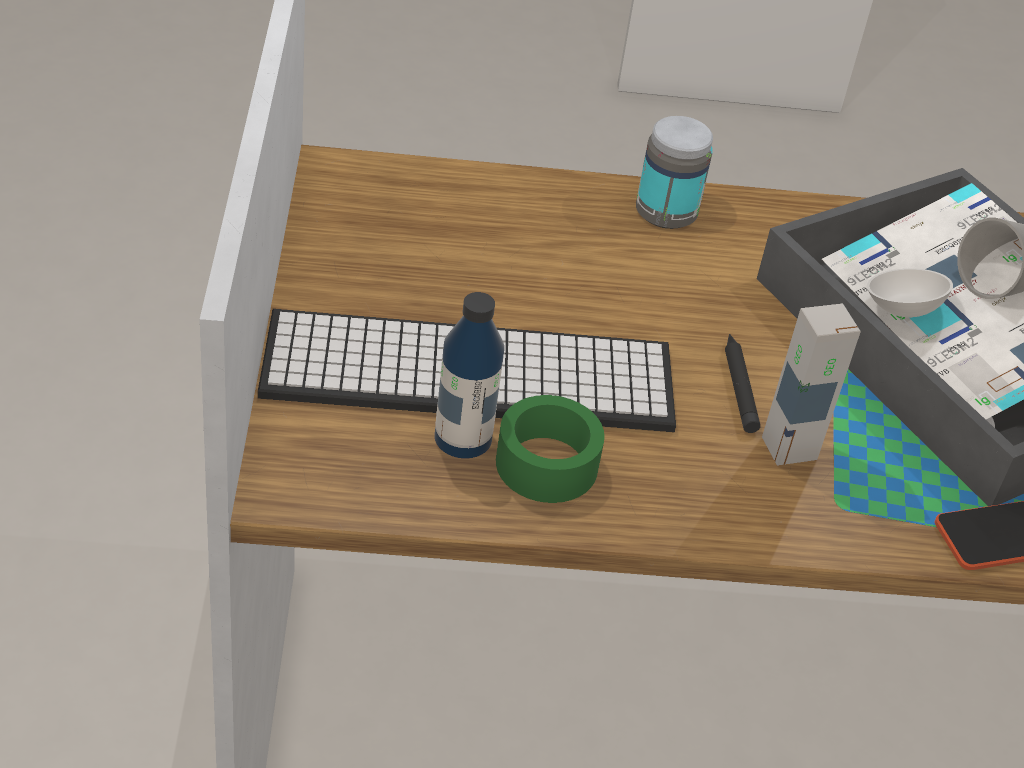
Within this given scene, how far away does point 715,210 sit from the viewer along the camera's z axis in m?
1.98

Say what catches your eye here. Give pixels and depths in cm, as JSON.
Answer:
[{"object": "bottle", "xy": [470, 380], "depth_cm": 155.4}]

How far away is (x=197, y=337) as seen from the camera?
115.65 inches

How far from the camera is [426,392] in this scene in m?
1.67

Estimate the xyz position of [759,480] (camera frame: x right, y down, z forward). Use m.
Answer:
(0.253, 0.099, 1.650)

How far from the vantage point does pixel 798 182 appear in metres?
3.49

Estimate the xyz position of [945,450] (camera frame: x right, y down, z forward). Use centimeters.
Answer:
(45.4, 7.0, 168.9)

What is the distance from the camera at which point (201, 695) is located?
2379mm

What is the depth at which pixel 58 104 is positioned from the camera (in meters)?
3.41

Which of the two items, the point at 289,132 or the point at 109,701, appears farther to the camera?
the point at 109,701

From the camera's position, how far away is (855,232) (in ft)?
6.28

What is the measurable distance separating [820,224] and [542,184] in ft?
1.13

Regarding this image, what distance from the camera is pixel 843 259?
6.121ft

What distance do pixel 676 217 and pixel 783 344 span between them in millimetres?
221

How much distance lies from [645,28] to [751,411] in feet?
6.67

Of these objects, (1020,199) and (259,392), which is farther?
(1020,199)

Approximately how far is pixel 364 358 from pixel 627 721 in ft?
3.16

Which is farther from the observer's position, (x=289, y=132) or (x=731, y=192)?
(x=731, y=192)
